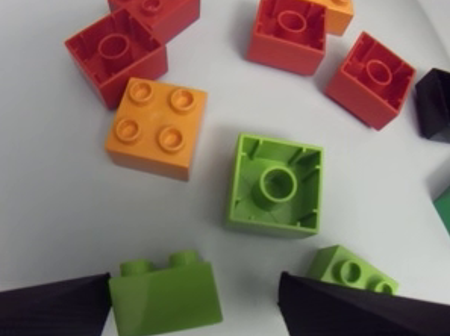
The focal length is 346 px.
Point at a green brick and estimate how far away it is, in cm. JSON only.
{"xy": [165, 297], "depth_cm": 9.7}
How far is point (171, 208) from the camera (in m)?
0.14
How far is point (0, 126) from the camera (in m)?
0.14
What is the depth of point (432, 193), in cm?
14.0
